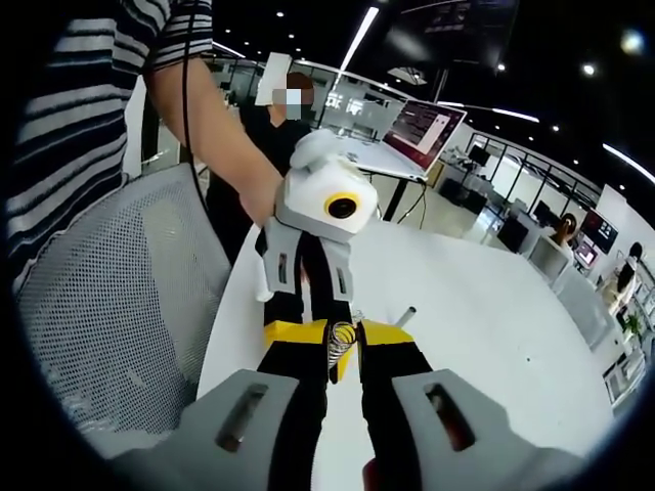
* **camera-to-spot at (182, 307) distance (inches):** 7.6
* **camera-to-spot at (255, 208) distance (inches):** 8.4
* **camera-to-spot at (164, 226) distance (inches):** 7.1
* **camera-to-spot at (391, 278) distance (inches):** 16.6
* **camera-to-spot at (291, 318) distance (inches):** 5.8
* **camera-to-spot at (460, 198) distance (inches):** 168.3
